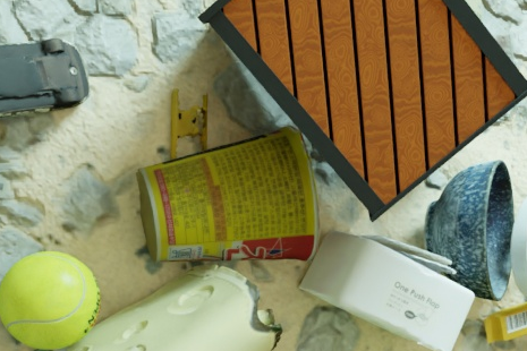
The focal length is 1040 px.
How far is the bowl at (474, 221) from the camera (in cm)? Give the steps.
Endpoints: (490, 161), (482, 298)
Actual size ≈ 11.1 cm
Apparent size = sqrt((490 - 482)^2 + (298 - 161)^2) = 137 px
Depth = focal length * actual size / apparent size = 1040 * 11.1 / 137 = 84.3 cm
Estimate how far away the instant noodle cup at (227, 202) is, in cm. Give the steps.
Endpoints: (140, 194), (315, 194)
Actual size ≈ 12.5 cm
Apparent size = 315 - 140 = 175 px
Depth = focal length * actual size / apparent size = 1040 * 12.5 / 175 = 74.3 cm
